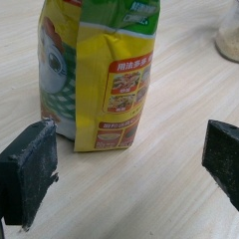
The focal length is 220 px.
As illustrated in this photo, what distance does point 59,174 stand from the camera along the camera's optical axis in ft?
0.515

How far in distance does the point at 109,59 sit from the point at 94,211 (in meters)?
0.099

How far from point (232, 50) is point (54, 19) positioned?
0.265 metres

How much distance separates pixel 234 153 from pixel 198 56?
24.9 cm

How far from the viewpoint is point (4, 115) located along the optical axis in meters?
0.186

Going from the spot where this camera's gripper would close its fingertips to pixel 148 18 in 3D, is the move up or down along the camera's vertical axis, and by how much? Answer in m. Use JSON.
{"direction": "up", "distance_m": 0.055}

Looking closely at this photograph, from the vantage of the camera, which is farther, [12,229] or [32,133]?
[12,229]

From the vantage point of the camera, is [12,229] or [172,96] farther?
[172,96]

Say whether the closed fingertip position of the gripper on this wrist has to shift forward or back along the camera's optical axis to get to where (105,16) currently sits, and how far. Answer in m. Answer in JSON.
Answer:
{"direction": "back", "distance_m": 0.018}

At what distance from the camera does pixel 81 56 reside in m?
0.108

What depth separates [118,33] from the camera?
0.333 ft

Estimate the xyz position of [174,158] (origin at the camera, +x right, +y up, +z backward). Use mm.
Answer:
(46, -33, -181)

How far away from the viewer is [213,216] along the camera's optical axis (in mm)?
153

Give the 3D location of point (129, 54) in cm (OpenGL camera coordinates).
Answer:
(0.5, 3.3, -11.0)

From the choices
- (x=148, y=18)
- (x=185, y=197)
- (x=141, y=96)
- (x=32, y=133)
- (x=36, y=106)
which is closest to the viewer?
(x=32, y=133)

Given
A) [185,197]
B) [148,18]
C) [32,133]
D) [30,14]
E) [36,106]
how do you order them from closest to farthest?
1. [32,133]
2. [148,18]
3. [185,197]
4. [36,106]
5. [30,14]

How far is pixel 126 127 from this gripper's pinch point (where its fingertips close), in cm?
4.0

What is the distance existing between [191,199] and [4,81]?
7.97 inches

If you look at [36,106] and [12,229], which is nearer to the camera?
[12,229]

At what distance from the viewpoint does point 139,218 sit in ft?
0.475

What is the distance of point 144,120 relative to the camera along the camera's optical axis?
8.07 inches

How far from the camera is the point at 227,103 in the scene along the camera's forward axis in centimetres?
23.9

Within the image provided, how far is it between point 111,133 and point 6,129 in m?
0.091

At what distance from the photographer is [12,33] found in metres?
0.276

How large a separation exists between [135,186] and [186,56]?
0.206m

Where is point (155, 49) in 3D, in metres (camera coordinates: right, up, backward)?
(0.049, 0.096, -0.296)

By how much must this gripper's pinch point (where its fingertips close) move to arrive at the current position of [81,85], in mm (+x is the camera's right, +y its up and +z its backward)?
(-27, 27, -7)
